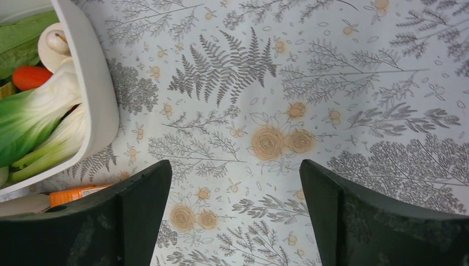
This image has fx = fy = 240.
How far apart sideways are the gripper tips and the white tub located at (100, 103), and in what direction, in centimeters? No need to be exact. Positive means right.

-18

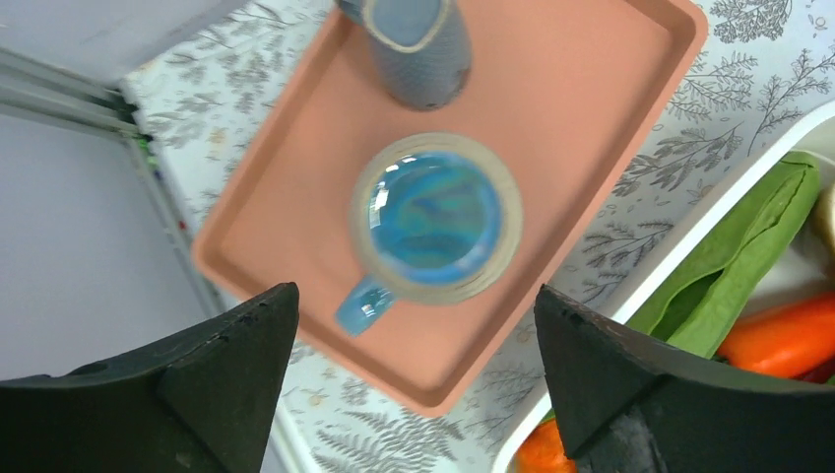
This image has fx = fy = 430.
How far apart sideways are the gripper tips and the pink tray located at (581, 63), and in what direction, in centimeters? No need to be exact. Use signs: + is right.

12

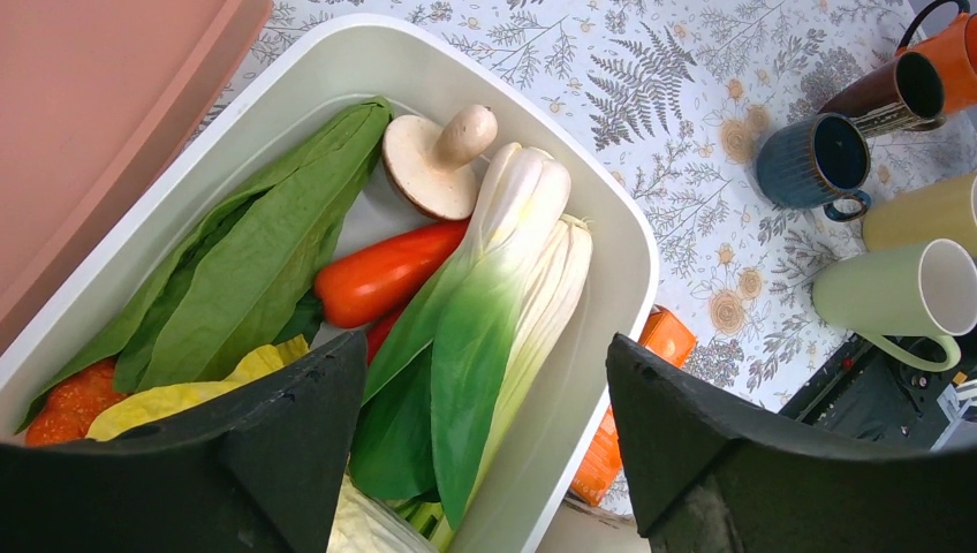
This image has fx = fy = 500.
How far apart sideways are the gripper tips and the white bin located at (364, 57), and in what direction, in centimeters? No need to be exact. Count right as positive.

-8

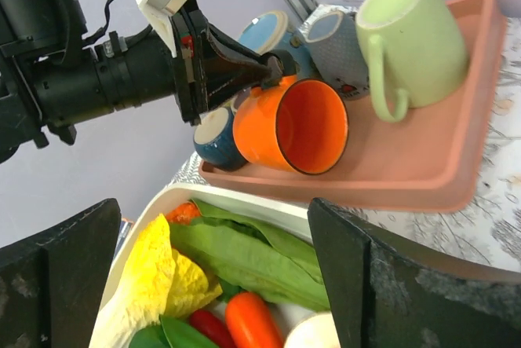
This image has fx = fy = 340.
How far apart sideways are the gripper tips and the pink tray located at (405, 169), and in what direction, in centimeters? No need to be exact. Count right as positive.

18

